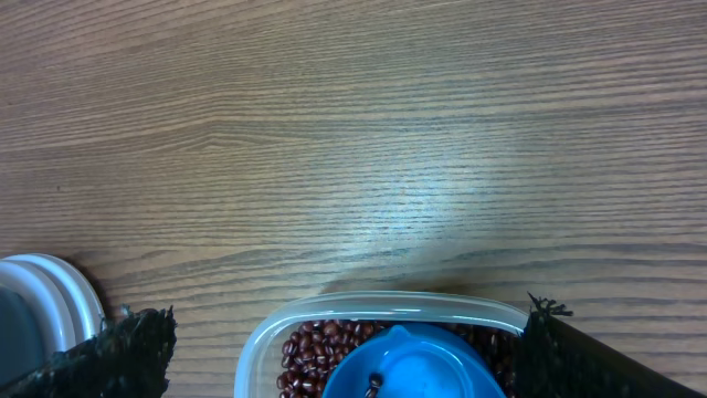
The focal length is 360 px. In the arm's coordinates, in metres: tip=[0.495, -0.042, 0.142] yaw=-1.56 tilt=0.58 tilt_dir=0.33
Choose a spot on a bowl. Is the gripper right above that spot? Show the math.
Bowl: at (383, 305)
Spot straight below the gripper: (384, 291)
Gap right in the image ≈ 0.000 m
Gap up in the image ≈ -0.006 m
Image right, in the arm's axes = (cos(yaw), sin(yaw)) = (cos(-1.56), sin(-1.56)) = (0.011, -1.000)
Image up, in the arm's axes = (-sin(yaw), cos(yaw)) = (1.000, 0.011)
Move = gap right · image right + gap up · image up = 0.000 · (0.011, -1.000) + (-0.006) · (1.000, 0.011) = (-0.006, 0.000) m
New position = tip + move = (0.495, -0.042) + (-0.006, 0.000) = (0.489, -0.042) m
Length of the move = √((-0.006)² + 0.000²) = 0.006 m
Lined up (within 0.02 m)? 0.006 < 0.02, so yes
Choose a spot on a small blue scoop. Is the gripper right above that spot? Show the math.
Small blue scoop: at (431, 366)
Spot straight below the gripper: (384, 291)
Gap right in the image ≈ 0.021 m
Gap up in the image ≈ -0.035 m
Image right, in the arm's axes = (cos(yaw), sin(yaw)) = (cos(-1.56), sin(-1.56)) = (0.011, -1.000)
Image up, in the arm's axes = (-sin(yaw), cos(yaw)) = (1.000, 0.011)
Move = gap right · image right + gap up · image up = 0.021 · (0.011, -1.000) + (-0.035) · (1.000, 0.011) = (-0.035, -0.021) m
New position = tip + move = (0.495, -0.042) + (-0.035, -0.021) = (0.460, -0.063) m
Length of the move = √((-0.035)² + (-0.021)²) = 0.041 m
Lined up (within 0.02 m)? 0.041 ≥ 0.02, so no
